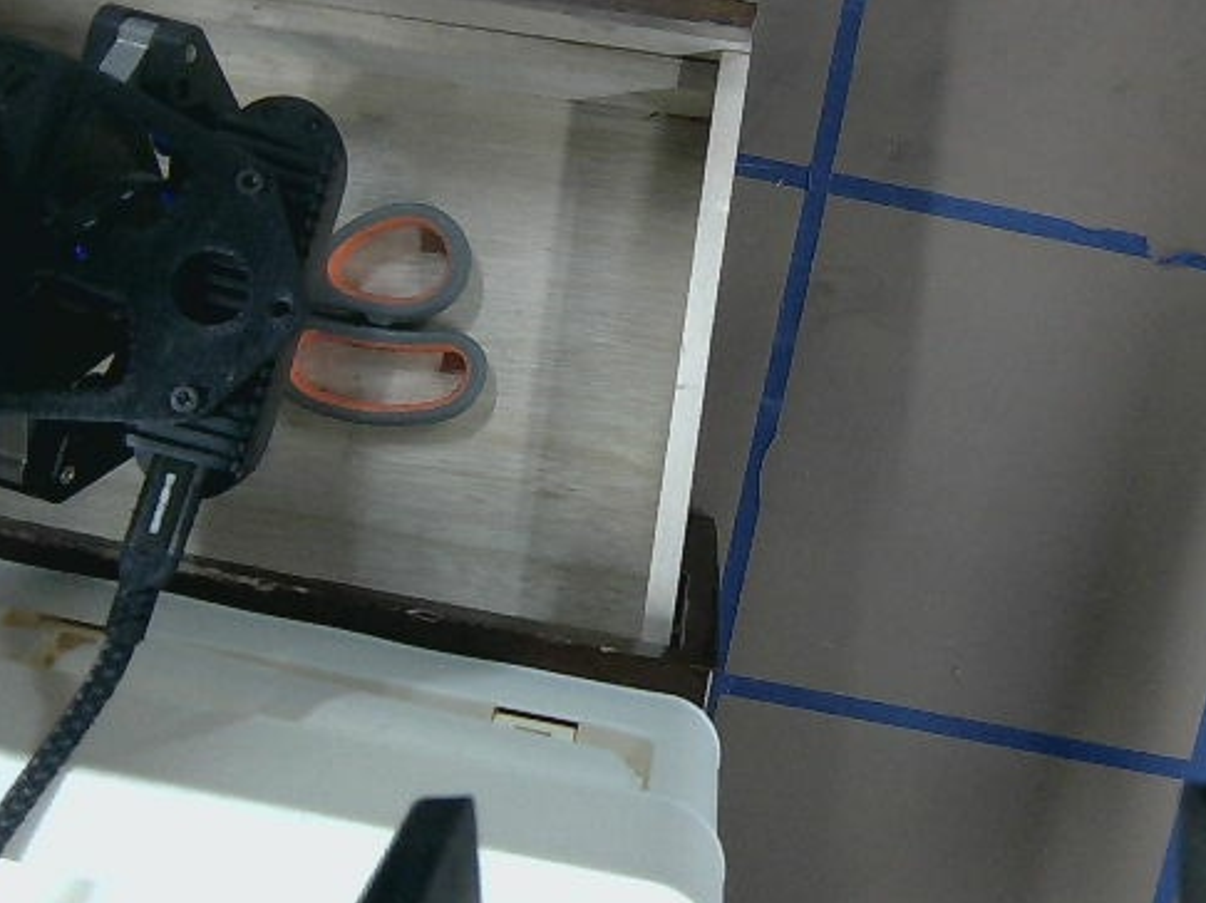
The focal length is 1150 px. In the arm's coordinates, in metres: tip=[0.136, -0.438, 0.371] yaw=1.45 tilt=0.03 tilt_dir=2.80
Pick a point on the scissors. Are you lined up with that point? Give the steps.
Scissors: pixel (380, 318)
Going straight down, the gripper lands at: (758, 468)
Gap right in the picture ≈ -0.136 m
Gap up in the picture ≈ 0.071 m
Picture right, in the arm's axes = (cos(yaw), sin(yaw)) = (cos(1.45), sin(1.45)) = (0.121, 0.993)
Picture up, in the arm's axes = (-sin(yaw), cos(yaw)) = (-0.993, 0.121)
Move = gap right · picture right + gap up · picture up = -0.136 · (0.121, 0.993) + 0.071 · (-0.993, 0.121) = (-0.087, -0.126) m
Goal = tip + move = (0.136, -0.438) + (-0.087, -0.126) = (0.049, -0.564) m
Length of the move = √((-0.087)² + (-0.126)²) = 0.153 m
Lined up (within 0.02 m)? 0.153 ≥ 0.02, so no
